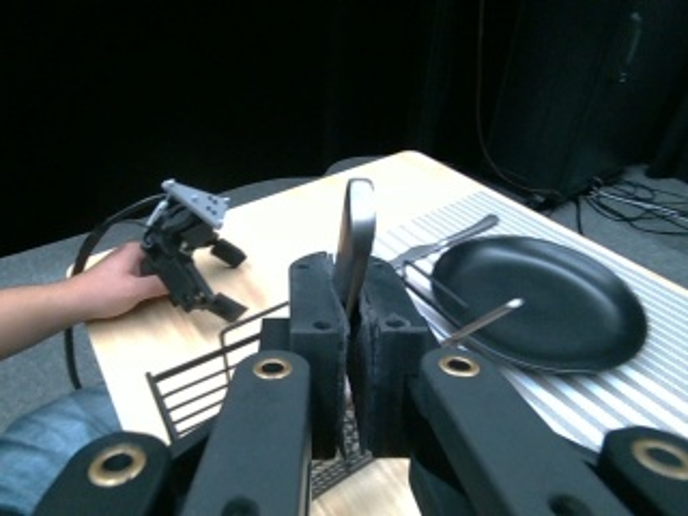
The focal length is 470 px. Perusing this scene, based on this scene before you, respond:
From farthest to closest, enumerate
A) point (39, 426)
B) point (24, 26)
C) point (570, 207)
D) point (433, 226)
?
point (570, 207)
point (24, 26)
point (433, 226)
point (39, 426)

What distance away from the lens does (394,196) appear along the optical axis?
71.8 cm

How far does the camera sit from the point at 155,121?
137.6cm

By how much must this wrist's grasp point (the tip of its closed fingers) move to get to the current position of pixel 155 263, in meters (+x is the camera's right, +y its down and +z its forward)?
(-0.190, -0.003, 0.347)

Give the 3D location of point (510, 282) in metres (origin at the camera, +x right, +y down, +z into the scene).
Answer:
(0.189, 0.028, 0.555)

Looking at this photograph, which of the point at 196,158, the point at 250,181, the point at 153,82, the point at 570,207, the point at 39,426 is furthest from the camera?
the point at 570,207

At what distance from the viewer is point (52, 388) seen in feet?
3.94

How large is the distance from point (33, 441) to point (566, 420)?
1.704 feet

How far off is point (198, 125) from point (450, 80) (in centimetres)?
92.2

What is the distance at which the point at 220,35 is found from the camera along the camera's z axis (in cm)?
135.7

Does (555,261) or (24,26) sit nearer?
(555,261)

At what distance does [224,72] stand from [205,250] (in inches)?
40.30

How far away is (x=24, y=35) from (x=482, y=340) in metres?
1.26

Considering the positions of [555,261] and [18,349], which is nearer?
[18,349]

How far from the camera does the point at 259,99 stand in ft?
5.08

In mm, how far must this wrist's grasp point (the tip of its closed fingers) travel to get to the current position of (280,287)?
444

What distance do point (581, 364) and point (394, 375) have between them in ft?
1.41

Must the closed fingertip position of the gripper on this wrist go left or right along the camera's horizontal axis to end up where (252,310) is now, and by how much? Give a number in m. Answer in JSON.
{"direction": "left", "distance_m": 0.101}

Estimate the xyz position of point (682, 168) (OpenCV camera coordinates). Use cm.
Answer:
(142.6, -37.9, 212.3)

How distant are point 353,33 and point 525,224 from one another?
47.06 inches

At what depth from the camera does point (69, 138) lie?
1.25 m

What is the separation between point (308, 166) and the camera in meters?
1.84

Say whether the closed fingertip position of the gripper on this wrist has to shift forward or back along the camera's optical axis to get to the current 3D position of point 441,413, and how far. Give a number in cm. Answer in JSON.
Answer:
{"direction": "back", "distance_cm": 4.8}

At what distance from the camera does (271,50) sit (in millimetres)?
1481

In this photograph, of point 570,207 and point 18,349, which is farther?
point 570,207

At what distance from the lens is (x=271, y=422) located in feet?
0.19

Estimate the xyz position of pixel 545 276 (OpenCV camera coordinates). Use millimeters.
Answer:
(231, 21, 565)
